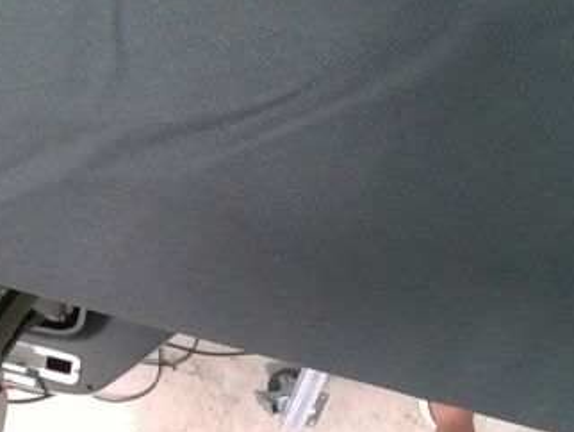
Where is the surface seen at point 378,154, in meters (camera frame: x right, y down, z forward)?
(0.024, -0.016, 0.195)

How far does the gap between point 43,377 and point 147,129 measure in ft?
2.956

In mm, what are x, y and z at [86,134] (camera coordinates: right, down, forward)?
(-56, -23, 191)

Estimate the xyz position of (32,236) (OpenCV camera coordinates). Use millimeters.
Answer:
(-79, 6, 206)

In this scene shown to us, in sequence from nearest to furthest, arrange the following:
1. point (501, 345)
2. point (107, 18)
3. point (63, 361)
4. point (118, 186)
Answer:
point (107, 18) < point (118, 186) < point (501, 345) < point (63, 361)

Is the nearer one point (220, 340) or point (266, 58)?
point (266, 58)

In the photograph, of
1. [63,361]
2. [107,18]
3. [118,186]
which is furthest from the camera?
[63,361]

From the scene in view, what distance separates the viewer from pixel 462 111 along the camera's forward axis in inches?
7.45

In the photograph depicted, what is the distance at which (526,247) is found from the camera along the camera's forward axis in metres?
0.209

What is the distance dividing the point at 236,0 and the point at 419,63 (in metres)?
0.048

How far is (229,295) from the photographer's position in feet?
0.714

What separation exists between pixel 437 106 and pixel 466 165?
0.062ft

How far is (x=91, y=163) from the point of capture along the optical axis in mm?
195

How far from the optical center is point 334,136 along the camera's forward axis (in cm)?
19.2

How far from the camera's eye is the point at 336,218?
0.204 meters

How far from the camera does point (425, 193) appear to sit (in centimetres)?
20.1

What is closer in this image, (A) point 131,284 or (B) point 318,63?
(B) point 318,63

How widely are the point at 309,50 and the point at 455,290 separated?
86mm

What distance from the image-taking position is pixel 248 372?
4.757ft

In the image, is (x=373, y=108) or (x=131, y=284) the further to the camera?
(x=131, y=284)

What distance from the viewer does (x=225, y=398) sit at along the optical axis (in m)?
1.486

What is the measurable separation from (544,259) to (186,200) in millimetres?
106

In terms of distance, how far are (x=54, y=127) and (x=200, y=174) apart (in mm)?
43
